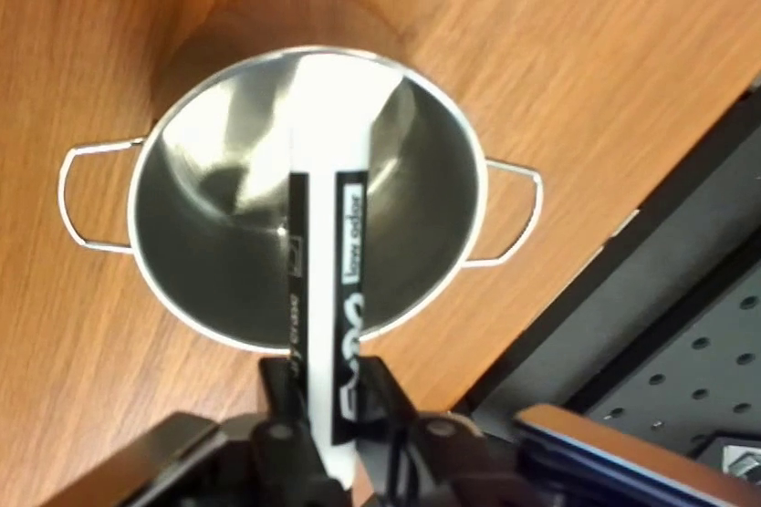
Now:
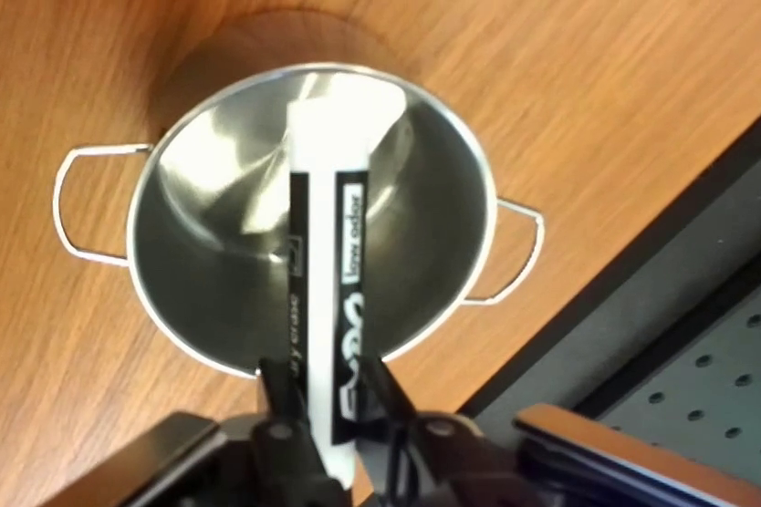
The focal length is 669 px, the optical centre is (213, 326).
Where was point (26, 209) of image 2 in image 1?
[47, 202]
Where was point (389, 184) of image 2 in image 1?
[393, 153]
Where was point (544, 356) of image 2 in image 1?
[577, 308]
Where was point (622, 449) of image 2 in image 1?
on the gripper
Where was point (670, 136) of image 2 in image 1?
[687, 76]
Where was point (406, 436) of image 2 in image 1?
on the gripper
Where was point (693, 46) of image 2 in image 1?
out of view
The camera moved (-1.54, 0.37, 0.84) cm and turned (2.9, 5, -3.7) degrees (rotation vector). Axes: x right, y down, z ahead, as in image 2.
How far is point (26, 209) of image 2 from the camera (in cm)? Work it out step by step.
Same point in image 1: (47, 202)
Lens distortion: small
Without the rotation = (47, 202) rotated by (-2.9, -5, 3.7) degrees = (-7, 222)
Parallax in x = -7 - 26 = -33 px
Pixels from centre = -7 - 213 = -220 px
Depth = (focal length * move right - pixels from centre * move ahead) / parallax = (669 * (-1.54) - (-220) * 0.84) / (-33) = (-1030.26 - (-184.8)) / (-33) = -845.46 / (-33) = 25.6 cm
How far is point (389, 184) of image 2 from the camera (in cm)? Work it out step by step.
Same point in image 1: (393, 153)
Lens distortion: small
Without the rotation = (393, 153) rotated by (-2.9, -5, 3.7) degrees = (339, 201)
Parallax in x = 339 - 389 = -50 px
Pixels from centre = 339 - 213 = 126 px
Depth = (focal length * move right - pixels from centre * move ahead) / parallax = (669 * (-1.54) - 126 * 0.84) / (-50) = (-1030.26 - 105.84) / (-50) = -1136.1 / (-50) = 22.7 cm
